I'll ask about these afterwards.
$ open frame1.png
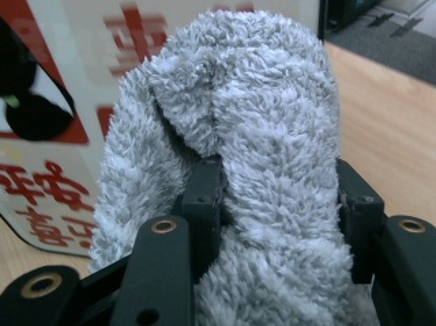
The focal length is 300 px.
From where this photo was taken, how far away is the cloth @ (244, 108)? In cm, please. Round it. ~9 cm.
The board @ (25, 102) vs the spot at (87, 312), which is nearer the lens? The spot at (87, 312).
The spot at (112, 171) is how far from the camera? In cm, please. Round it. ~11 cm.
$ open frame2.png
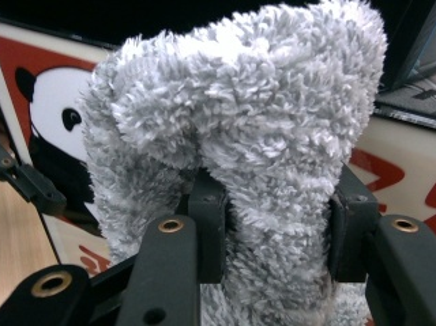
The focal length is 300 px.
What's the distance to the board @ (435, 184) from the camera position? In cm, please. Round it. ~11 cm.
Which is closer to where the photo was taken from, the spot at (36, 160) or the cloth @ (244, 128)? The cloth @ (244, 128).
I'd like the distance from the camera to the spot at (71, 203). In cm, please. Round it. ~23 cm.
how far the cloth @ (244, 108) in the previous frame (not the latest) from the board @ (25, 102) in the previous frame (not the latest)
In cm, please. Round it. ~19 cm.
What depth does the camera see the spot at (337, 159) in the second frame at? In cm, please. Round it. ~7 cm.
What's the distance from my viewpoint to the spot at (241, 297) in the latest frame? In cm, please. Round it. ~9 cm.
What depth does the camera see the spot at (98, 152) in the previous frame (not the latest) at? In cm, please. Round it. ~22 cm.
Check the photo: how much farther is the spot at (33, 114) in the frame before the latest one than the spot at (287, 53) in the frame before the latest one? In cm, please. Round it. ~13 cm.
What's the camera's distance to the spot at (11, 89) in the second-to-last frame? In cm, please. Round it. ~21 cm.
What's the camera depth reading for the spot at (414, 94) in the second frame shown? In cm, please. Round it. ~148 cm.
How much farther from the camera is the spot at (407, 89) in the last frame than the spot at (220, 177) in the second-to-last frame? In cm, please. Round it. 142 cm.
